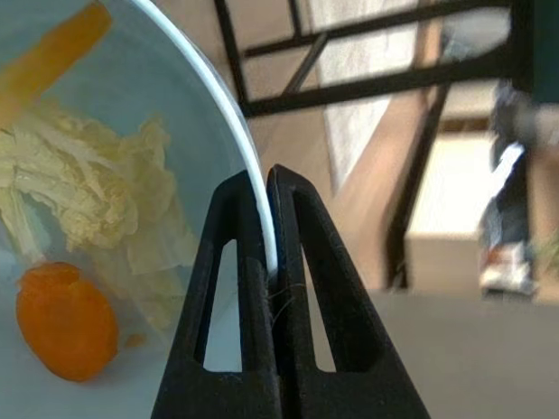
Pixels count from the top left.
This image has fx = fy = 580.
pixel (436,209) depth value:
302.4 centimeters
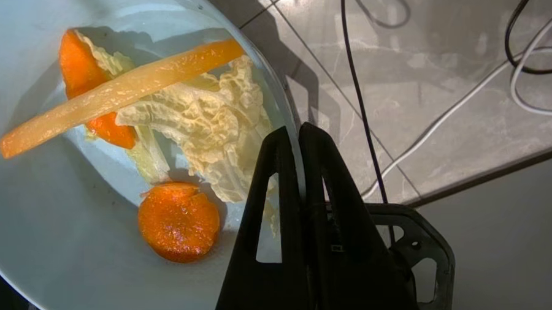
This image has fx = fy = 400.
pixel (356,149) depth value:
81.6 centimeters
